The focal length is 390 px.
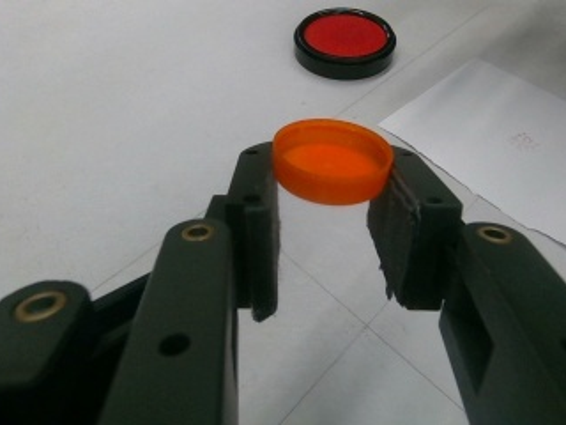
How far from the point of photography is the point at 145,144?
218 mm

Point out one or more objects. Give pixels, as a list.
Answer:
- orange cap (331,162)

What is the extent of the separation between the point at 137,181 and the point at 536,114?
0.235 metres

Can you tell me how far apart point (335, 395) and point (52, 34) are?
1.016ft

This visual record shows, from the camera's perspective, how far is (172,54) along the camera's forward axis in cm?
27.0

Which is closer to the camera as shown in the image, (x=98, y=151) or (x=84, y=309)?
(x=84, y=309)

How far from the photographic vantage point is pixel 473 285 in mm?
72

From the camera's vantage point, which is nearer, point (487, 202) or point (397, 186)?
point (397, 186)

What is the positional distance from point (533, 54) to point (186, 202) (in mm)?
260

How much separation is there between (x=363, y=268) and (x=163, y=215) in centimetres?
9.8

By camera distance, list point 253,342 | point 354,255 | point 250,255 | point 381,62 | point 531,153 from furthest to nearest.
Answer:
point 381,62 → point 531,153 → point 354,255 → point 253,342 → point 250,255

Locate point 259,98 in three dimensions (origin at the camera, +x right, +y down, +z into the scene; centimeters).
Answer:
(-1.5, -7.1, 24.0)

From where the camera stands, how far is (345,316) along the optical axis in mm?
157

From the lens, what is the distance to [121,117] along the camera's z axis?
0.231 meters

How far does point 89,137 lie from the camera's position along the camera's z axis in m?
0.222

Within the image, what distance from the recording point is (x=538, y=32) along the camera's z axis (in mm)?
279

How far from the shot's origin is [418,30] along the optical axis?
28.2 centimetres

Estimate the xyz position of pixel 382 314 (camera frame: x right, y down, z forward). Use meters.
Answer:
(0.041, 0.042, 0.156)
